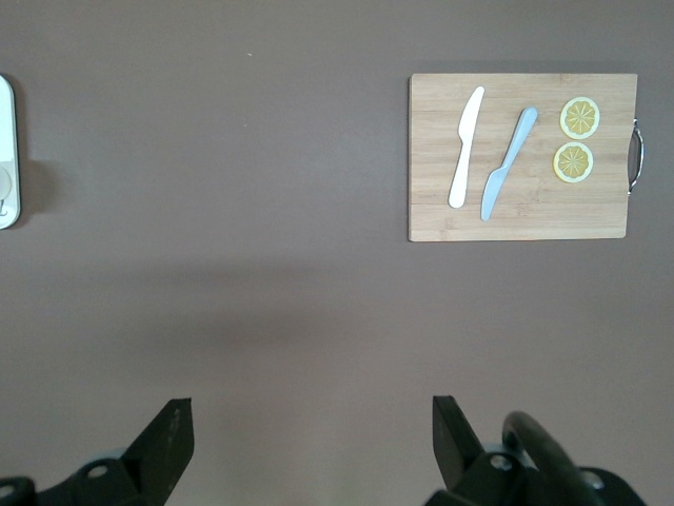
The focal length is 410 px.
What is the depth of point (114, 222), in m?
0.597
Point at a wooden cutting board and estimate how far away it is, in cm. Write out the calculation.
Position in the image: (539, 206)
Opposite edges: (410, 157), (628, 157)
Apparent size = 628 - 410 = 218 px
Real size: about 33.0 cm
Depth = focal length * real size / apparent size = 410 * 33.0 / 218 = 62.1 cm
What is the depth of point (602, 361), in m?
0.648
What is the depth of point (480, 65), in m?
0.588
